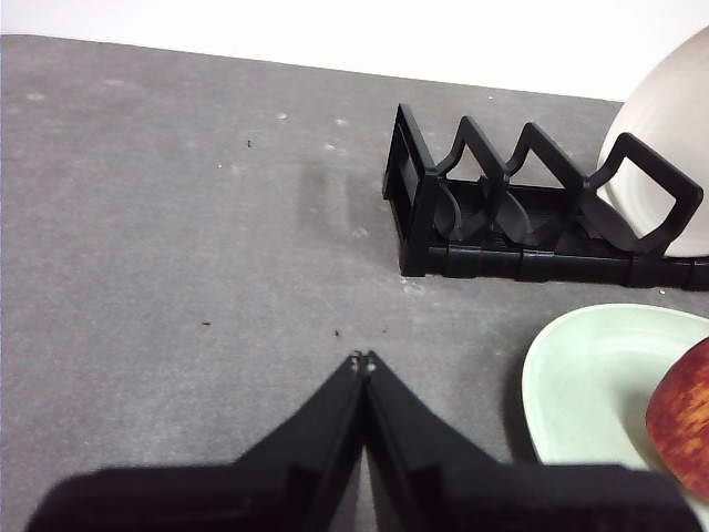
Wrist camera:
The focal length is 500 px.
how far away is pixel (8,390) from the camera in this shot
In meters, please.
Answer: I'd say 0.227 meters.
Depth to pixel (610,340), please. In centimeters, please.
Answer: 29.7 centimeters from the camera.
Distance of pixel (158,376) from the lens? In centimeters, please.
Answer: It's roughly 24.5 centimeters from the lens.
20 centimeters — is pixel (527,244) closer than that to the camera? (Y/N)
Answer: N
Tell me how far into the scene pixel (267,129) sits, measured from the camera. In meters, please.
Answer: About 0.499 meters.
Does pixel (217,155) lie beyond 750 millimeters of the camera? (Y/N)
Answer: N
